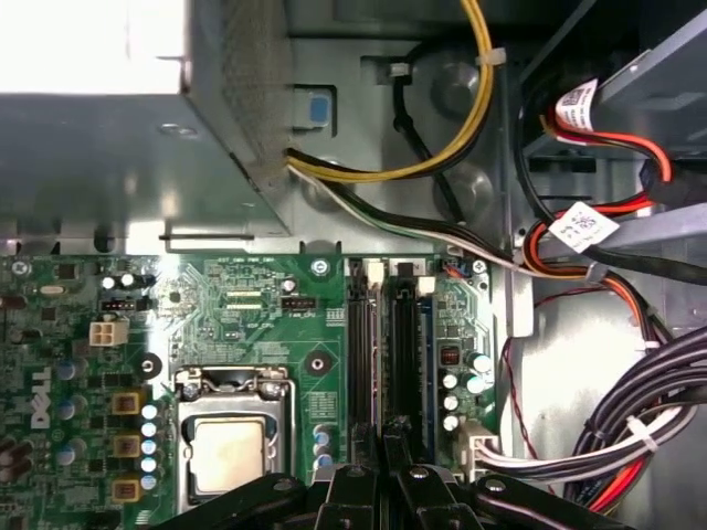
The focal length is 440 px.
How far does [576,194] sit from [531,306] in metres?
0.059

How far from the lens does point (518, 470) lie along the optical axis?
0.523 feet

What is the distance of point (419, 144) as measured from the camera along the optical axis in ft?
0.695

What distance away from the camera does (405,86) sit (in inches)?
8.49

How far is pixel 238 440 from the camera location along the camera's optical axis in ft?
0.615

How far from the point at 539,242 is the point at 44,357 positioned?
218 millimetres

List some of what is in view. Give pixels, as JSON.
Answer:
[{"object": "cable bundles", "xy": [580, 226]}]

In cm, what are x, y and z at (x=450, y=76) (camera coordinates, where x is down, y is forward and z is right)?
(-9.7, 21.8, 4.9)

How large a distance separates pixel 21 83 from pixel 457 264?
0.556 ft

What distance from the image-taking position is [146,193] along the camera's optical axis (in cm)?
11.6

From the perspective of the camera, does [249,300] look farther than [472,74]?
No

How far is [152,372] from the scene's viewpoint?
0.631 ft

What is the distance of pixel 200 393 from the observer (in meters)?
0.190

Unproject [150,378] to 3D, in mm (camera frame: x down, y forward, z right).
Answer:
(47, 192, -89)

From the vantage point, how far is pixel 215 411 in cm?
18.8

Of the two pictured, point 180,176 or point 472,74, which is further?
point 472,74

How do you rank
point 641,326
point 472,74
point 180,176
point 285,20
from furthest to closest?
point 472,74, point 285,20, point 641,326, point 180,176

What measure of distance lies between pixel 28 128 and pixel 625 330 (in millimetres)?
249
